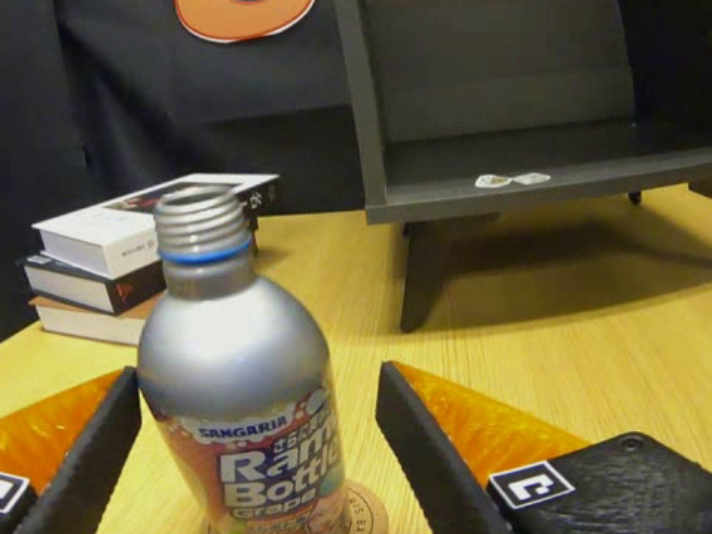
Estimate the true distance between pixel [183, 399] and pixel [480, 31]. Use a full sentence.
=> Pixel [183, 399] and pixel [480, 31] are 55 cm apart.
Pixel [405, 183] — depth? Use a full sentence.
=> The camera sees pixel [405, 183] at a depth of 37 cm.
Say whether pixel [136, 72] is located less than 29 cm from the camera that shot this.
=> No
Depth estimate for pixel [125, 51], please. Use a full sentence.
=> The estimated depth of pixel [125, 51] from the camera is 69 cm.
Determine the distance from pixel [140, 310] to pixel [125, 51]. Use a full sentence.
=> In the real scene, pixel [140, 310] and pixel [125, 51] are separated by 60 cm, point to point.
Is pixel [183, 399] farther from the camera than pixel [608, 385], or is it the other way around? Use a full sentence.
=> In this photo, of pixel [183, 399] and pixel [608, 385], the more distant one is pixel [608, 385].
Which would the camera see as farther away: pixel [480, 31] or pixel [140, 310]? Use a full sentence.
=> Of pixel [480, 31] and pixel [140, 310], the more remote from the camera is pixel [480, 31].
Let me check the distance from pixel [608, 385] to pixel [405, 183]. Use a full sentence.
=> Going straight from pixel [608, 385] to pixel [405, 183] covers 24 cm.
